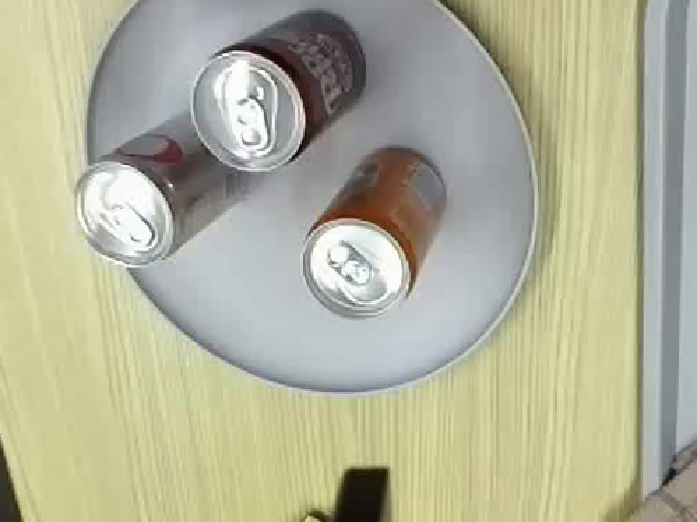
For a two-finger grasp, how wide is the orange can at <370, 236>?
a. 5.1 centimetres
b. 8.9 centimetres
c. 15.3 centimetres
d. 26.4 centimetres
a

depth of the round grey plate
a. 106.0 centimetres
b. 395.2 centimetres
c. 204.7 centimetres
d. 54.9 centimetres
d

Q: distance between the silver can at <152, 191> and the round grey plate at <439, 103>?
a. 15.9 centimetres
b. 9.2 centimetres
a

